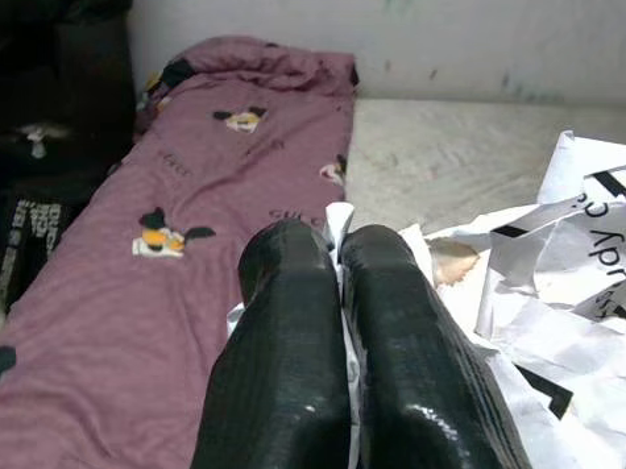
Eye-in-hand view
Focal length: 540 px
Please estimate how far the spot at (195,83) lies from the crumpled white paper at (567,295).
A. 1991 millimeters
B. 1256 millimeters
B.
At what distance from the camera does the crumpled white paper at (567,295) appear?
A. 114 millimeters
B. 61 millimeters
A.
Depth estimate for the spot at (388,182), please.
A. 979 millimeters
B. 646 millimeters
A.
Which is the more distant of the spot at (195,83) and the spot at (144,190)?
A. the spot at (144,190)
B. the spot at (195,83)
B.
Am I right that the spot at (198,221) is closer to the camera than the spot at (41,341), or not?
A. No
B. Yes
A.
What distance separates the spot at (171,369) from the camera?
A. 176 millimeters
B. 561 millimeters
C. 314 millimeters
B.
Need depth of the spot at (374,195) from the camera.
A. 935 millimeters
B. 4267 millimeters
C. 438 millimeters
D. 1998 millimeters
A.
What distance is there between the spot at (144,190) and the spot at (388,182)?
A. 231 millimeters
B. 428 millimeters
B.
